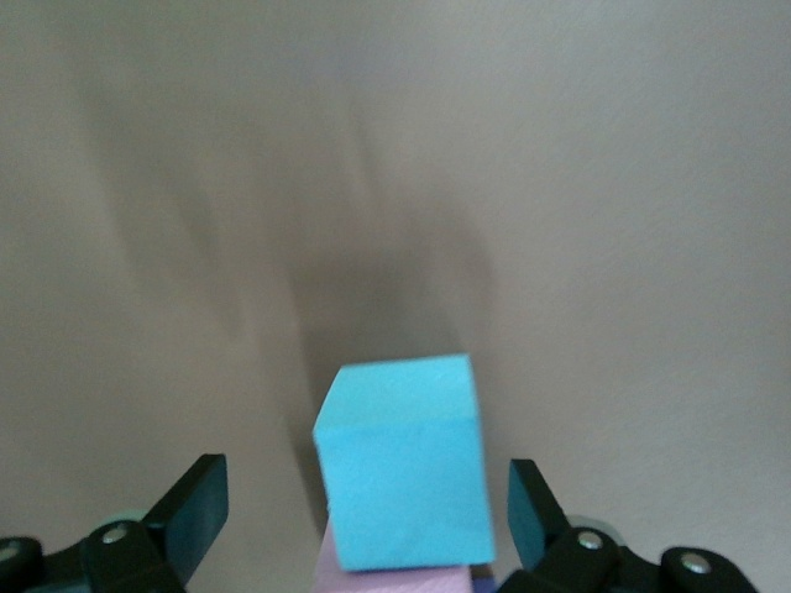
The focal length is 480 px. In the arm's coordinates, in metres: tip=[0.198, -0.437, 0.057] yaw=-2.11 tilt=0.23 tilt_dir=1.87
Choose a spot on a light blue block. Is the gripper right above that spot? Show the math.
Light blue block: pixel (397, 433)
Going straight down, the gripper lands at: (371, 477)
Offset right in the image ≈ 0.009 m
Offset up in the image ≈ 0.017 m
Image right, in the arm's axes = (cos(yaw), sin(yaw)) = (cos(-2.11), sin(-2.11)) = (-0.513, -0.858)
Image up, in the arm's axes = (-sin(yaw), cos(yaw)) = (0.858, -0.513)
Move = offset right × image right + offset up × image up = 0.009 × (-0.513, -0.858) + 0.017 × (0.858, -0.513) = (0.010, -0.016) m
Target = tip + move = (0.198, -0.437) + (0.010, -0.016) = (0.208, -0.453) m
Length of the move = √(0.010² + (-0.016)²) = 0.019 m
Lined up (within 0.02 m)? 0.019 < 0.02, so yes
